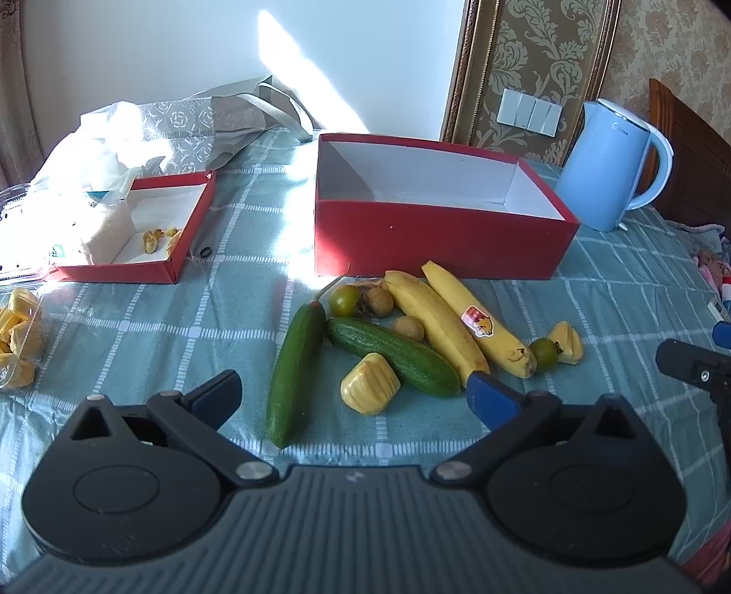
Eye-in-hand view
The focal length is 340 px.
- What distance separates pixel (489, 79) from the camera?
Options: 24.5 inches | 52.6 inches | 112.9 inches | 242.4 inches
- 24.5 inches
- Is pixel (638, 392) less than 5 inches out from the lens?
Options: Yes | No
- No
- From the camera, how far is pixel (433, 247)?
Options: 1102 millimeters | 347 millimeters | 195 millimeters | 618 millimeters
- 347 millimeters
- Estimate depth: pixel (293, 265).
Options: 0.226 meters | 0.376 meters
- 0.376 meters
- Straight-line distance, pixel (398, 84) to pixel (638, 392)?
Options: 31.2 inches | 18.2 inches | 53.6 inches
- 31.2 inches
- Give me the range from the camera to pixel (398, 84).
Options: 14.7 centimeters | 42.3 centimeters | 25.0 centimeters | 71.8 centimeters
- 71.8 centimeters
